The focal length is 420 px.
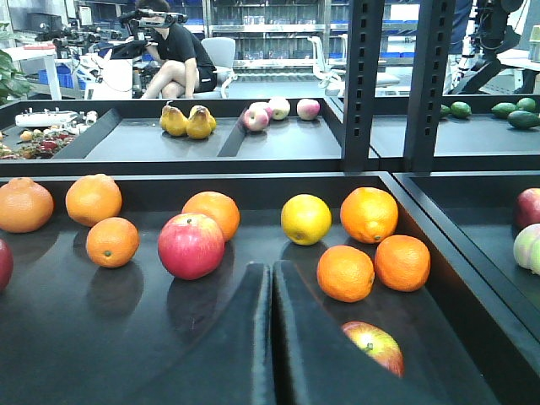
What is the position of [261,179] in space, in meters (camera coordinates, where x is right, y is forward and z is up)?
(-0.008, 0.819, 0.023)

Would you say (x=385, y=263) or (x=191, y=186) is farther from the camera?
(x=191, y=186)

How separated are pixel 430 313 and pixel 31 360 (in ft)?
1.57

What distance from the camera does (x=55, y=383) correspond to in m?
0.45

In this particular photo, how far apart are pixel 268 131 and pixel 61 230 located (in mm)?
770

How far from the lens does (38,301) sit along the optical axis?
0.58m

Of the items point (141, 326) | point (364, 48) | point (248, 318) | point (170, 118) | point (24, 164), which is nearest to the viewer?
point (248, 318)

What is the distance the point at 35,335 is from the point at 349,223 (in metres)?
0.47

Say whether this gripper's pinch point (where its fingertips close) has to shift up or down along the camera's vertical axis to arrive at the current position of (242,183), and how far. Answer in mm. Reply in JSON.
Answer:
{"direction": "up", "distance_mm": 45}

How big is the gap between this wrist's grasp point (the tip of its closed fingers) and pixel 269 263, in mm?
541

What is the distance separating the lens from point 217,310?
553mm

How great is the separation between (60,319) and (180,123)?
0.85 meters

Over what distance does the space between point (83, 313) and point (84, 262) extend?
134 millimetres

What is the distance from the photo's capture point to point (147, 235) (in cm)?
74.9

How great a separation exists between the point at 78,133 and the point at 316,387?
4.537 feet

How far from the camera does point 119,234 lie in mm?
635

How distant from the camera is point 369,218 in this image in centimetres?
66.4

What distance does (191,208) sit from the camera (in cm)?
68.9

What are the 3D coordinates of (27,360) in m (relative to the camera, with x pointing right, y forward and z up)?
(-0.267, 0.477, -0.190)

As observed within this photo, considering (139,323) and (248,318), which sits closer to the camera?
(248,318)

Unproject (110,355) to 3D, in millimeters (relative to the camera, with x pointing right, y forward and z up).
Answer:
(-177, 483, -187)

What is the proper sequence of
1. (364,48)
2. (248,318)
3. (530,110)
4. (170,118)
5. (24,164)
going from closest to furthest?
(248,318) → (364,48) → (24,164) → (170,118) → (530,110)

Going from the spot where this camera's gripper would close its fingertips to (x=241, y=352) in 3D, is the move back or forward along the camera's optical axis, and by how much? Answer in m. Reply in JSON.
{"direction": "back", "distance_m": 0.046}

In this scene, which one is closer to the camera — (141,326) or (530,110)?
(141,326)

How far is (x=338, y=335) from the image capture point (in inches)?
3.20

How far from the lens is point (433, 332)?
1.674ft

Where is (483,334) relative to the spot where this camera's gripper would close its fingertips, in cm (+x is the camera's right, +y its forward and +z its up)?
(23.0, 32.7, -12.2)
